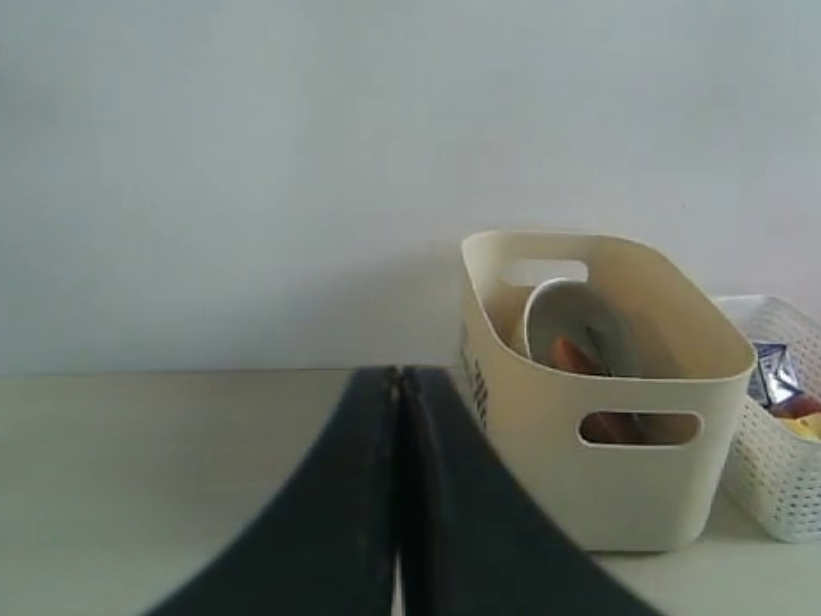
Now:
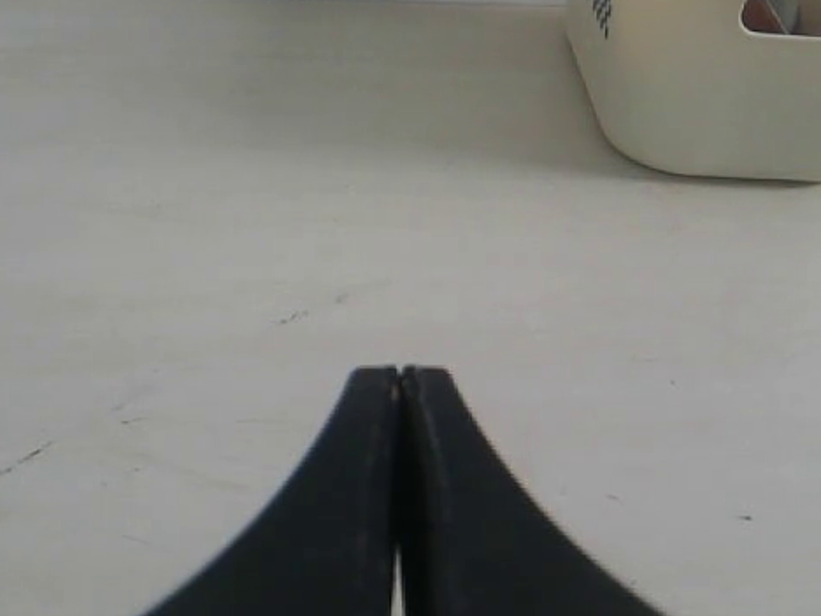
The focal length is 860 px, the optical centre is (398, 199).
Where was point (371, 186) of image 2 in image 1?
hidden
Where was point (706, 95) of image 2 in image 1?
[562, 489]
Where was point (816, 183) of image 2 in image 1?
[663, 552]
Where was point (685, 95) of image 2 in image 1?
[546, 489]
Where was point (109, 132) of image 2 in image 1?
[63, 536]
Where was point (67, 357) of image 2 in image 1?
out of view
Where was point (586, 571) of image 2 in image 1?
on the gripper
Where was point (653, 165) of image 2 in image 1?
hidden
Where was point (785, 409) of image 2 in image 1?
out of view
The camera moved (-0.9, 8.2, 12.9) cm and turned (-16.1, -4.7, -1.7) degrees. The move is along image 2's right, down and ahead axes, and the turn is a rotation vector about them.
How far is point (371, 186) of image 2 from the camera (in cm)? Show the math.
Match in image 1: hidden, so can't triangulate
Estimated depth: about 45.7 cm
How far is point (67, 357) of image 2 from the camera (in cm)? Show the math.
Match in image 1: out of view, so can't triangulate
Estimated depth: about 34.9 cm
